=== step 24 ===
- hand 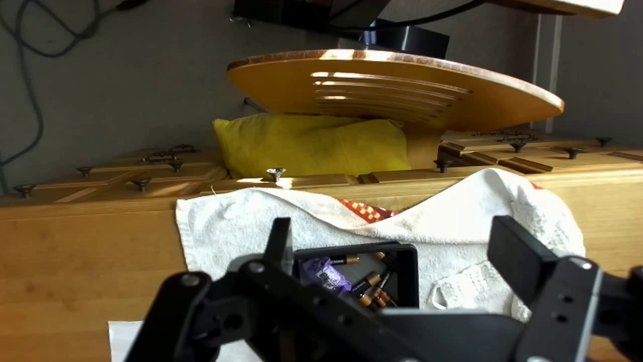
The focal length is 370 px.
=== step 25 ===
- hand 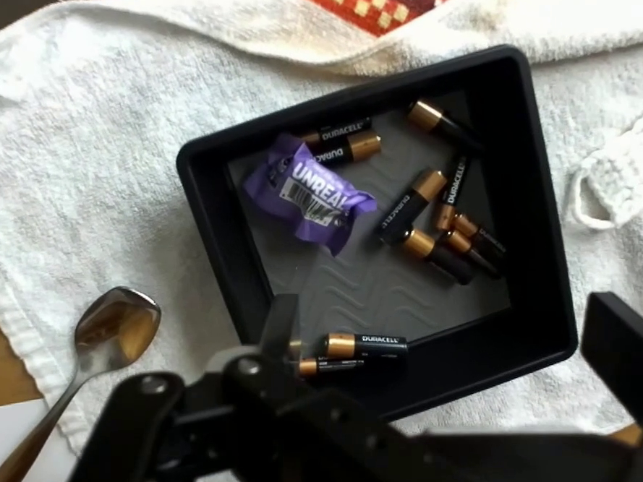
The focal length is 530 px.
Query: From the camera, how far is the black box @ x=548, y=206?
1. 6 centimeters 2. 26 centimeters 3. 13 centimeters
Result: 2
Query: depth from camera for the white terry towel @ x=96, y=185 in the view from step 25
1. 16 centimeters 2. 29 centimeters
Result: 2
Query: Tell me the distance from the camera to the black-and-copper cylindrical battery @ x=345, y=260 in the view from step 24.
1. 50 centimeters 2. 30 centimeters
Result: 1
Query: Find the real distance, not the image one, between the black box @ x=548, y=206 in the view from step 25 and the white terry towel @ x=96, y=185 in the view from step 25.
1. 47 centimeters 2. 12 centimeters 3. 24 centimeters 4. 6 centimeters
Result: 3
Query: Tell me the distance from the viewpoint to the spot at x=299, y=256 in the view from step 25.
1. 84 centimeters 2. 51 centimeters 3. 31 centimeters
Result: 3
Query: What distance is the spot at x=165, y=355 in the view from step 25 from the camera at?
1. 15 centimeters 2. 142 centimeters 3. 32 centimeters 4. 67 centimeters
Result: 3
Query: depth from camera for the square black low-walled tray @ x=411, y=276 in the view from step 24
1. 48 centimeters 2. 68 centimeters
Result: 1
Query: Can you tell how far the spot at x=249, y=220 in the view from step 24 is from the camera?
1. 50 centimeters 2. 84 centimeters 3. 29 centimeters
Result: 1
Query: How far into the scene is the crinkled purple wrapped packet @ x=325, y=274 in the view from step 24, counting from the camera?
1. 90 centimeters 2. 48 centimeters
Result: 2
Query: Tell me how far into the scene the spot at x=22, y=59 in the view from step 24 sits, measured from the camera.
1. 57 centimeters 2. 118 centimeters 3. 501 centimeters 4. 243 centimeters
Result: 2
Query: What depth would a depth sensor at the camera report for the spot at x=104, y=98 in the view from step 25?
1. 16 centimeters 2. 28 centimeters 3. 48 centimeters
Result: 2
